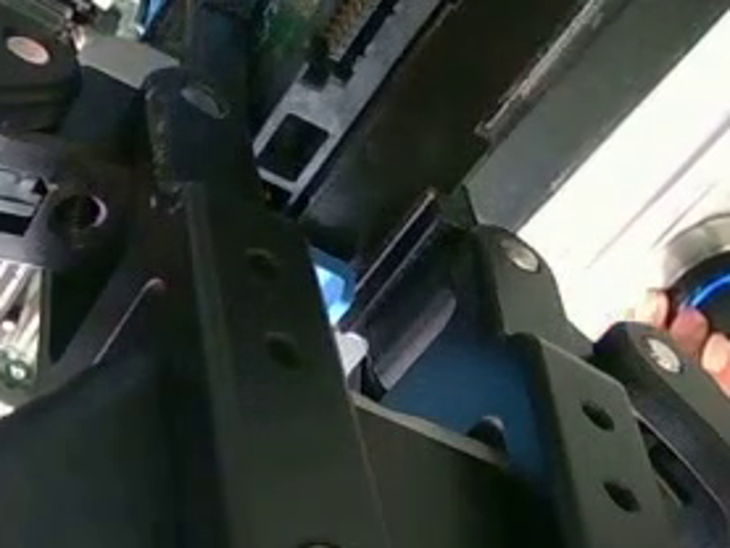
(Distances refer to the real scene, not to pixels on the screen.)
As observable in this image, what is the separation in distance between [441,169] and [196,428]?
0.225 ft

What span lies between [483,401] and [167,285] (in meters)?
0.04

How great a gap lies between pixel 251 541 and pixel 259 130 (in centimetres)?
7.4

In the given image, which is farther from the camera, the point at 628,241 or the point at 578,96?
the point at 628,241

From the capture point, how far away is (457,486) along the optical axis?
90 mm

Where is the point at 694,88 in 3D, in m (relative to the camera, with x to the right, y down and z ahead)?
(0.129, -0.074, 0.425)

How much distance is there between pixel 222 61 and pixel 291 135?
14 millimetres

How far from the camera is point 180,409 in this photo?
0.08 m

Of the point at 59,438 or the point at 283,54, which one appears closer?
the point at 59,438

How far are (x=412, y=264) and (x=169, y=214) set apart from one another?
4.5 centimetres

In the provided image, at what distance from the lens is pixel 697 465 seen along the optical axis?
0.11 meters

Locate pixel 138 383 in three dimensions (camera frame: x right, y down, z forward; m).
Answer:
(-0.017, 0.008, 0.080)

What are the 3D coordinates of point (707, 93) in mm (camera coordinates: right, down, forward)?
(135, -72, 427)

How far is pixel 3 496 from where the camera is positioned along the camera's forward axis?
0.218 ft

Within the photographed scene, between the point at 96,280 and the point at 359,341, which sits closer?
the point at 96,280

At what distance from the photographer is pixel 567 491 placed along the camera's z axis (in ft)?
0.28

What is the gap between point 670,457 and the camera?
0.11 metres

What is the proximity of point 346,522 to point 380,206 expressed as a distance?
70mm

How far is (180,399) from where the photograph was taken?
0.08 meters

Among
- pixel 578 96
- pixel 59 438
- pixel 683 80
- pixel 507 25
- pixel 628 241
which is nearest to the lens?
pixel 59 438

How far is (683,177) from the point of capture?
45.3 cm

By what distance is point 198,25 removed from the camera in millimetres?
142

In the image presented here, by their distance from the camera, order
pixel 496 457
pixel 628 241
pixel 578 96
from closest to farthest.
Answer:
pixel 496 457, pixel 578 96, pixel 628 241
